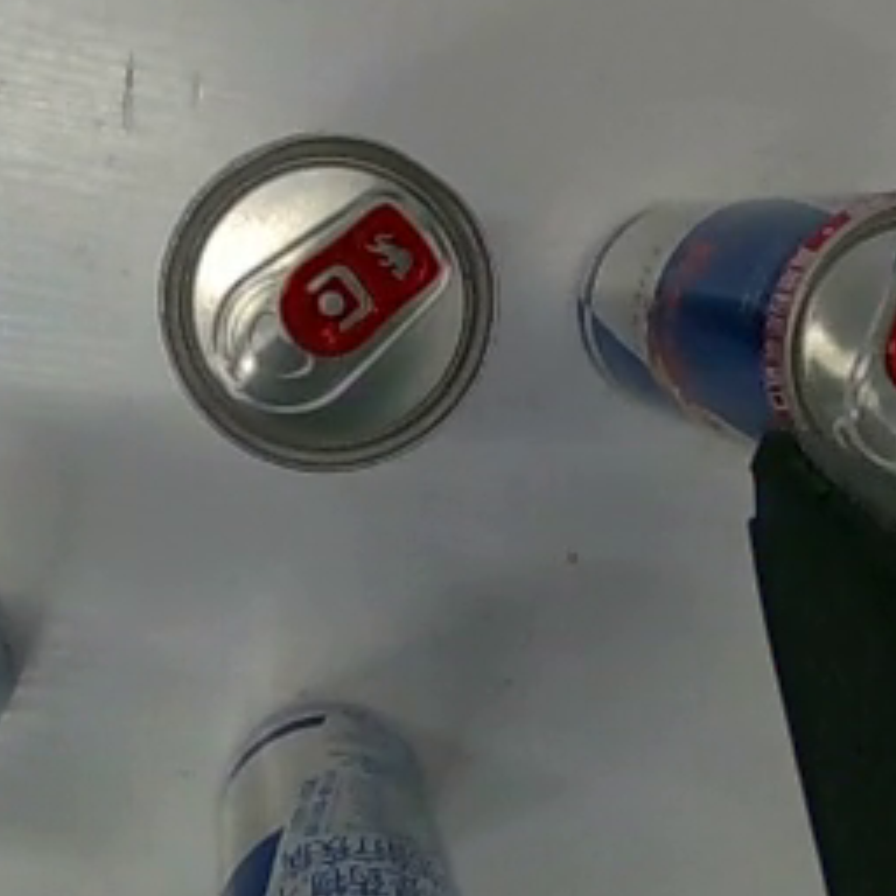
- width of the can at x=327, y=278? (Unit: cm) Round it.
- About 5 cm.
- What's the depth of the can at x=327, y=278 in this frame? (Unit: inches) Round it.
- About 8 in.
